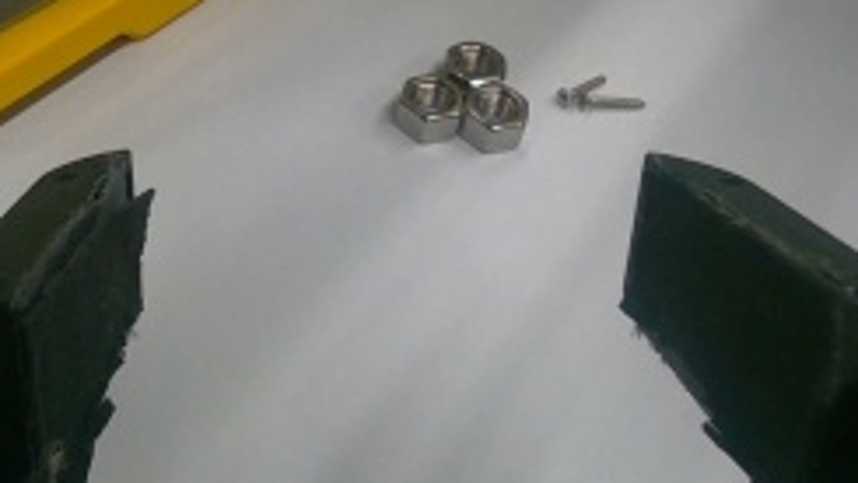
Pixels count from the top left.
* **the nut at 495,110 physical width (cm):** 1.8
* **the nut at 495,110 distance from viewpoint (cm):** 25.9
